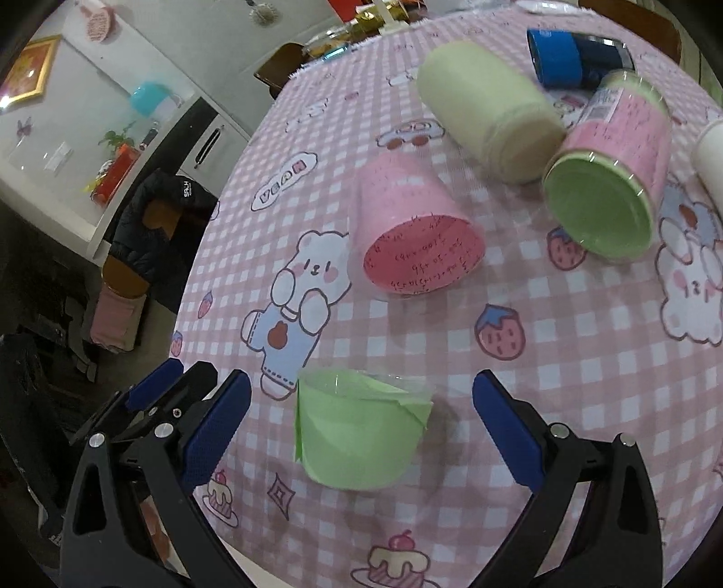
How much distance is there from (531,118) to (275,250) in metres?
0.224

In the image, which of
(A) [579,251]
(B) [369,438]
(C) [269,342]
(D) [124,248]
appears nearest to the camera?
(B) [369,438]

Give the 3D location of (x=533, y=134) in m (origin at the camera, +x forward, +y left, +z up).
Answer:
(0.111, -0.094, 0.086)

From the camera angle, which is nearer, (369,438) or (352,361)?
(369,438)

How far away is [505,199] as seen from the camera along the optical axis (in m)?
0.159

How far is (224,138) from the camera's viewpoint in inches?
44.09

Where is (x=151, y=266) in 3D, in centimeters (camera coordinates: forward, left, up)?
(67.9, 64.6, 8.6)

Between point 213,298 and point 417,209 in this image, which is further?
point 213,298

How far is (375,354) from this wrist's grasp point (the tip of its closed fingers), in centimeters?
3.3

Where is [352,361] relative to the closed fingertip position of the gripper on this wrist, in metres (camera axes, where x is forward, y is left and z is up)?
(0.038, 0.006, -0.004)

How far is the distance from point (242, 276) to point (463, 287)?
204 millimetres

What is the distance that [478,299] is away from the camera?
0.476ft

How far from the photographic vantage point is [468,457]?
11.4 cm

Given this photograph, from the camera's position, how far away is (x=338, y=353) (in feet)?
0.568

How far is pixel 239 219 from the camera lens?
0.307 meters

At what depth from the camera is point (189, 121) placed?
0.927m

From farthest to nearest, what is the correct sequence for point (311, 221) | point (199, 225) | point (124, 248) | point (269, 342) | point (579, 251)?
point (199, 225)
point (124, 248)
point (311, 221)
point (269, 342)
point (579, 251)

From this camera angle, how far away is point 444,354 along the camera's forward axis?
0.467 ft

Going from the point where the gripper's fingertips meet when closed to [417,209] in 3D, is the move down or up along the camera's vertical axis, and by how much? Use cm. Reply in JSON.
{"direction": "up", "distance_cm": 7.3}

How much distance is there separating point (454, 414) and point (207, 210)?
99.5 centimetres

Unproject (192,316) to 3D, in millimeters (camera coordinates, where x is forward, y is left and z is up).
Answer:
(278, 193, -26)

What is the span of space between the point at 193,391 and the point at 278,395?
0.065 metres

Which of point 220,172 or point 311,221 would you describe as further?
point 220,172

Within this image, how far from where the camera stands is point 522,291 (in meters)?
0.134

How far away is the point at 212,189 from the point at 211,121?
0.382m

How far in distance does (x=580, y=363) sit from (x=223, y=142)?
59.32 inches

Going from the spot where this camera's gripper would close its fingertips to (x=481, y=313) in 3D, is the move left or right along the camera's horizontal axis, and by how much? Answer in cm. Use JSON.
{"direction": "right", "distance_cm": 6.4}
